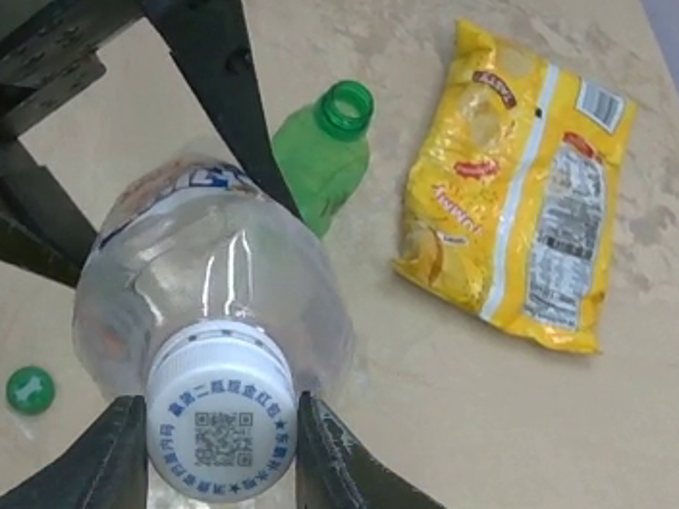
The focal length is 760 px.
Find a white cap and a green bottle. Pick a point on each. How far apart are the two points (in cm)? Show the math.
White cap: at (220, 392), depth ≈ 14.1 cm
Green bottle: at (319, 141), depth ≈ 42.7 cm
Difference across the image ≈ 12.6 cm
Depth difference = 42.7 - 14.1 = 28.6 cm
Total distance = √(difference across the image² + depth difference²) = √(12.6² + 28.6²) = 31.3 cm
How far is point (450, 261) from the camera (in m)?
0.535
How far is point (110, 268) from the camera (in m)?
0.180
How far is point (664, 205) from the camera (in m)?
0.620
